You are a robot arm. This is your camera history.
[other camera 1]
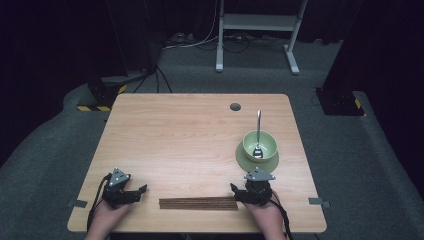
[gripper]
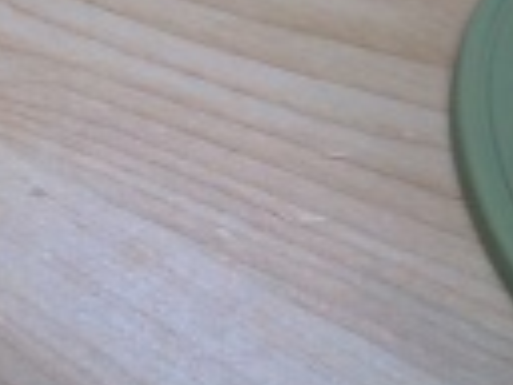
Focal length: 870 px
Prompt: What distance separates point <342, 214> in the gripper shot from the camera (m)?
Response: ~0.148 meters

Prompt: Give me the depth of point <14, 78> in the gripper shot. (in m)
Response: ~0.161 meters

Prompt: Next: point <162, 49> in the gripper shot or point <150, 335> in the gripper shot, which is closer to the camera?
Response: point <150, 335> in the gripper shot

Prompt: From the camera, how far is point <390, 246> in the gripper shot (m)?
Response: ~0.145 meters

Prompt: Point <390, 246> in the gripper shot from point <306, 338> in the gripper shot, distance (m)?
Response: ~0.023 meters

